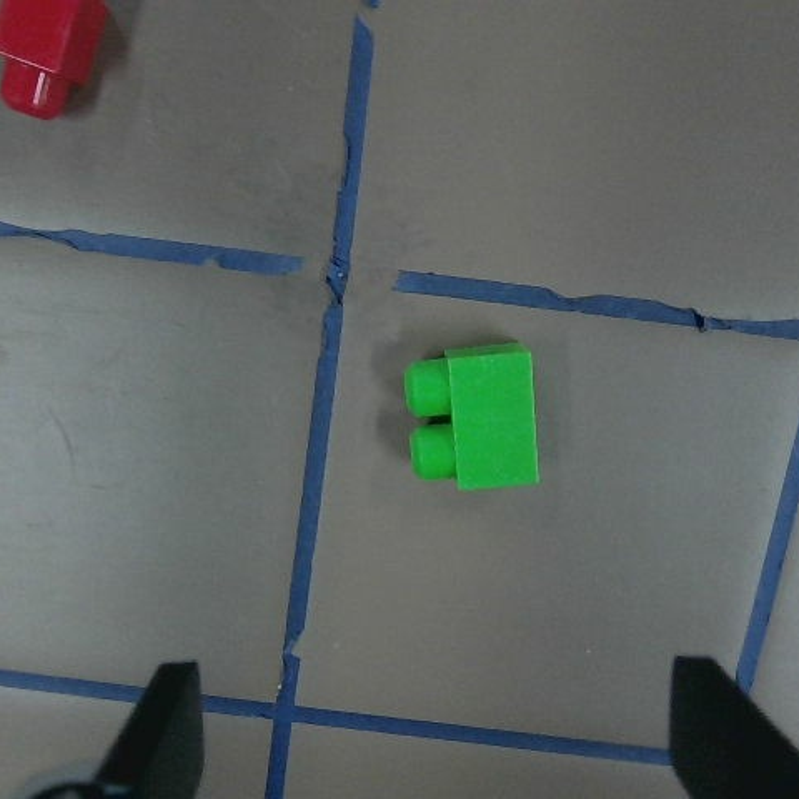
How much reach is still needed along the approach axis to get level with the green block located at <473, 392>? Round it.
20cm forward.
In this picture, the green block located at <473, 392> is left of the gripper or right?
For the green block located at <473, 392>, it's right.
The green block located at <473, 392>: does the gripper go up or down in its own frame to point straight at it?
You'd move up.
